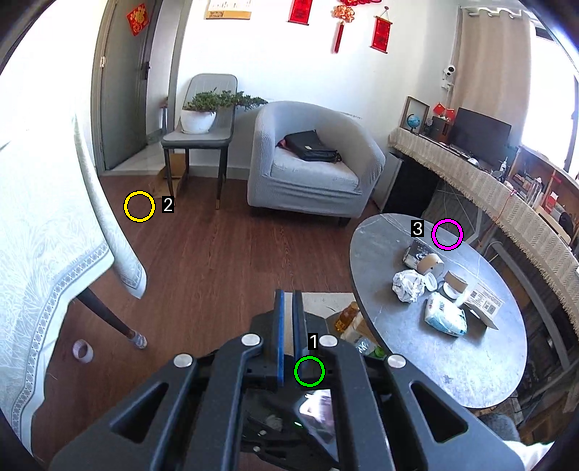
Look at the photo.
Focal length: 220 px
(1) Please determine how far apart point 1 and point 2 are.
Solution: 1.508 metres
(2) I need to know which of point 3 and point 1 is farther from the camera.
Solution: point 3
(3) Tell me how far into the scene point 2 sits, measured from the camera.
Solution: 1.199 metres
